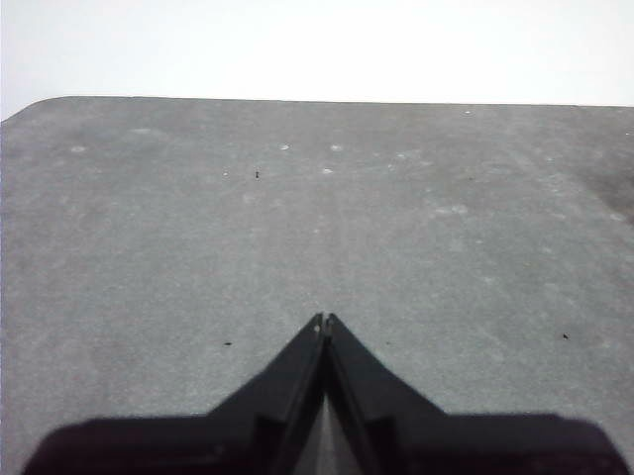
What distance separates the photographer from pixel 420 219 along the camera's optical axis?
0.42 metres

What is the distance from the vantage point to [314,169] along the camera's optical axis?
1.642 ft

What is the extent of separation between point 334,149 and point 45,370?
38.6cm

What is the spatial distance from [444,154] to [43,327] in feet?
1.47

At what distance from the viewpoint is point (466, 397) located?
25.3 cm

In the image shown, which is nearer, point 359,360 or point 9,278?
point 359,360

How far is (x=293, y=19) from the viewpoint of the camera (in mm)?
647

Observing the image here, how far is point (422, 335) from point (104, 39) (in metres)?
0.62

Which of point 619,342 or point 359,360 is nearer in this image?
point 359,360

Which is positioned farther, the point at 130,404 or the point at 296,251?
the point at 296,251

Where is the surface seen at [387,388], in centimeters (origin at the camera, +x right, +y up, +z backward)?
(1.2, -2.9, -8.8)

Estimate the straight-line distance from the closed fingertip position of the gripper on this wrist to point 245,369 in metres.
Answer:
0.15

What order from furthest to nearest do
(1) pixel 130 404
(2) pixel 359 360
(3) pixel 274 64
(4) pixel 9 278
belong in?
(3) pixel 274 64
(4) pixel 9 278
(1) pixel 130 404
(2) pixel 359 360

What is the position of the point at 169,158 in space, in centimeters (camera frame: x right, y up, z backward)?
(-17.4, 8.9, -50.7)

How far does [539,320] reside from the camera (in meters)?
0.31

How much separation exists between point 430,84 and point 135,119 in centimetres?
44.2

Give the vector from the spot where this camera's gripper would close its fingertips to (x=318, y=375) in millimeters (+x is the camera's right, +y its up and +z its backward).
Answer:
(-1, -7, 22)

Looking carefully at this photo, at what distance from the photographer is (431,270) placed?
35.1 cm

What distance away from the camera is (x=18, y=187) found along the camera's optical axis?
0.44 meters

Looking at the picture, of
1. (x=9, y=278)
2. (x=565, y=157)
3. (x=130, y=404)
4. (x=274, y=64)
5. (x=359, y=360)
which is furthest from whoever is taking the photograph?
(x=274, y=64)

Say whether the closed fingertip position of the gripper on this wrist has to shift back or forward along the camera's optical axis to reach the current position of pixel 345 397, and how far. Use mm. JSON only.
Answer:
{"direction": "back", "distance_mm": 42}

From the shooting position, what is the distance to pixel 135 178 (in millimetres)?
463

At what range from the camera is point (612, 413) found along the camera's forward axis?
0.25m

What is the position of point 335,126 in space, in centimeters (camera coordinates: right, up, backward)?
(1.5, 15.5, -62.3)

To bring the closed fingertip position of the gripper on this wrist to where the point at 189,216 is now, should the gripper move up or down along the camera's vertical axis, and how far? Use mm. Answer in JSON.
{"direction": "up", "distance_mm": 47}

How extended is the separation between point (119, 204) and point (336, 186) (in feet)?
0.69

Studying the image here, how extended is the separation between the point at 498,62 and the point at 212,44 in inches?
17.12
